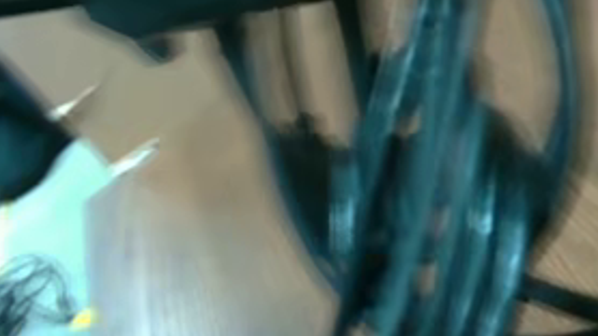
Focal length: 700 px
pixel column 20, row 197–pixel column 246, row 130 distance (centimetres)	305
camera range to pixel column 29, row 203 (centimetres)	347
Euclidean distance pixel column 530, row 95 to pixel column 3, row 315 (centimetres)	262
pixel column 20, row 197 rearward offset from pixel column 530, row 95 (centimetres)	299
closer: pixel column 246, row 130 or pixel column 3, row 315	pixel column 246, row 130
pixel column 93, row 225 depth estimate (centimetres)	86
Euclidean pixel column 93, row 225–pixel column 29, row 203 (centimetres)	281
